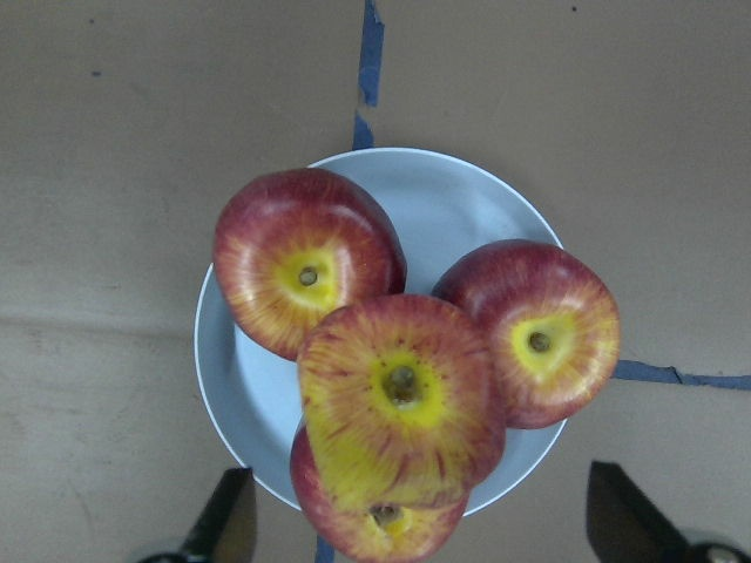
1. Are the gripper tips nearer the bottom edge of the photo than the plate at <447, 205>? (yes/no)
yes
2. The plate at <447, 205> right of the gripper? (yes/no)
yes
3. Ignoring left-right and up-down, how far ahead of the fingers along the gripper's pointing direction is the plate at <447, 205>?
0.109m
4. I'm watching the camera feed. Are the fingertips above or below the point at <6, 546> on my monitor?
above
